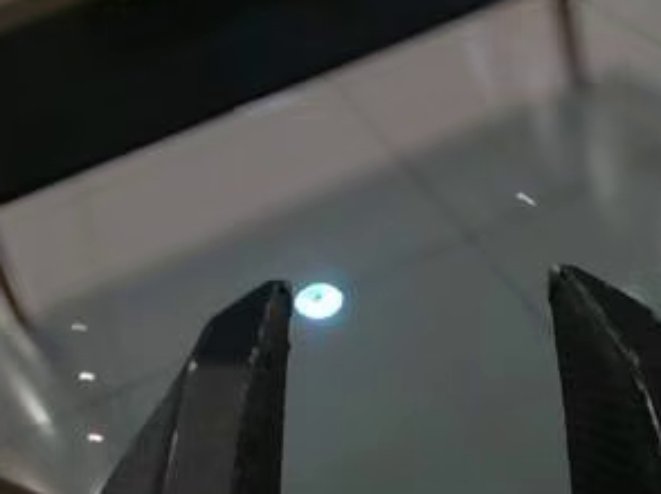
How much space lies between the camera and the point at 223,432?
83 mm

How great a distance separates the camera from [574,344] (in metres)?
0.097

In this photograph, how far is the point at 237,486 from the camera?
0.260 feet

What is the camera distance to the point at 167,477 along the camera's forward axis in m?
0.078

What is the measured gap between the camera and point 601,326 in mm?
89

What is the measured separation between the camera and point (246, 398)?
87mm
